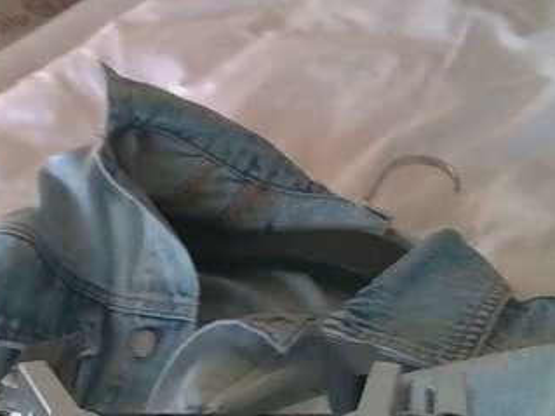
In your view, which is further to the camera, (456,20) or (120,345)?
(456,20)

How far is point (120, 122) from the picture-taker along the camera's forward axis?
1.399ft

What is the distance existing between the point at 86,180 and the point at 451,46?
17.95 inches

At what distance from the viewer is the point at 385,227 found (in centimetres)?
48.1

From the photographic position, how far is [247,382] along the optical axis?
36.2cm

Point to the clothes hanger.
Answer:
[420, 159]

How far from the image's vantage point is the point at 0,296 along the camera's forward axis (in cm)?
37.4

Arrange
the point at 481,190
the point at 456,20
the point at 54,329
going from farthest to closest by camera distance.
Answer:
the point at 456,20
the point at 481,190
the point at 54,329

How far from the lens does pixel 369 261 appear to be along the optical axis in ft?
1.497

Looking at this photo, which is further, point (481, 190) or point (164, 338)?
point (481, 190)

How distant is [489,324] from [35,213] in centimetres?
27.7

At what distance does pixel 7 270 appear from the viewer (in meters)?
0.383

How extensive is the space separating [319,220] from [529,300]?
13.8 centimetres

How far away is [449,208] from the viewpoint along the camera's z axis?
0.554 metres

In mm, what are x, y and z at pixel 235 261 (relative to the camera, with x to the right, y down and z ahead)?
(-30, 38, 479)

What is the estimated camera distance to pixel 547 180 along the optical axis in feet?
1.885

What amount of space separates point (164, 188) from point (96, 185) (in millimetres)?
51

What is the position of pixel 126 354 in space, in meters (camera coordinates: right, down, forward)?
(-0.092, 0.089, 0.407)
